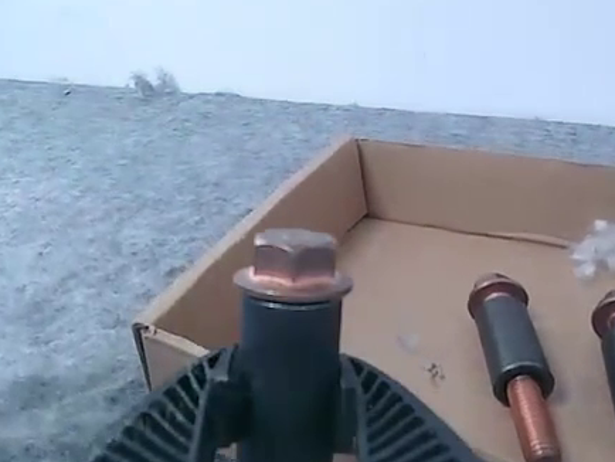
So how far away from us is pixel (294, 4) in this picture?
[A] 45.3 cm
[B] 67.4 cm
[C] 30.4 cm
A

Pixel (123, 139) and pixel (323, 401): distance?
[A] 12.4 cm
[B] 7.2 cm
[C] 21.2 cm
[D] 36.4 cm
D

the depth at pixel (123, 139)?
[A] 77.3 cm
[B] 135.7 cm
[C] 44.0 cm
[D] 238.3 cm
C

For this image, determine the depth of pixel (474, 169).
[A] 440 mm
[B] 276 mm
B

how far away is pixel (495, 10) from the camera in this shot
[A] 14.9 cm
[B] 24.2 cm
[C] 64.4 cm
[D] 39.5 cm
D

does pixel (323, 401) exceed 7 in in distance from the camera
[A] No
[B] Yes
A

